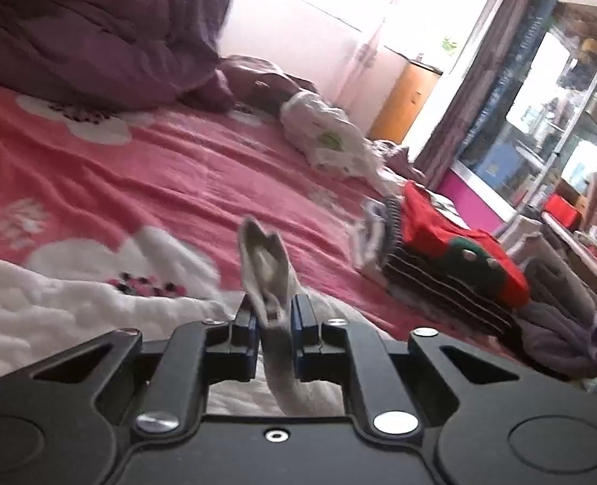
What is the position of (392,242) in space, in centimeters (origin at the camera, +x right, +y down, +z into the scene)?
(11.7, 0.1, 49.0)

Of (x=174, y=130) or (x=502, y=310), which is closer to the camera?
(x=502, y=310)

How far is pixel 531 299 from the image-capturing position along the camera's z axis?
1.794 feet

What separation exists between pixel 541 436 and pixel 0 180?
414 millimetres

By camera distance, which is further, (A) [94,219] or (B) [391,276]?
(B) [391,276]

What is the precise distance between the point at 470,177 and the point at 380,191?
152.7 centimetres

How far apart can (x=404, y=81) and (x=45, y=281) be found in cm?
361.5

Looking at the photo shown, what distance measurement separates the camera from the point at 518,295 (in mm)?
473

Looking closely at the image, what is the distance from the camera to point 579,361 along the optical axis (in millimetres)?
482

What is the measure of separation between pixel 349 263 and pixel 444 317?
0.472 feet

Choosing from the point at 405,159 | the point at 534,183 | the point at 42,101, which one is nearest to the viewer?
the point at 42,101

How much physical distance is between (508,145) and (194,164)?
1.98 m

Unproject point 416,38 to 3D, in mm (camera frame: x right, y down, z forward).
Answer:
(1085, -1808, 3185)

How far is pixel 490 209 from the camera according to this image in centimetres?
187.6

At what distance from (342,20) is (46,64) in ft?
10.60

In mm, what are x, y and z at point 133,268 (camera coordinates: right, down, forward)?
(-137, 24, 316)

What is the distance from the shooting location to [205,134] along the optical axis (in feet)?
2.12

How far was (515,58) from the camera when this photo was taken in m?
1.88

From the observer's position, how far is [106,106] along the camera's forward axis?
533mm

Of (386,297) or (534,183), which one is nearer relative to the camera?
(386,297)

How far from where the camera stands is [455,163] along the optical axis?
2.22m

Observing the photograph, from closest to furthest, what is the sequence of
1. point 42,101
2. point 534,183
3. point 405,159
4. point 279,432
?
point 279,432
point 42,101
point 405,159
point 534,183

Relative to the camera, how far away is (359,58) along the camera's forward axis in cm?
324.6
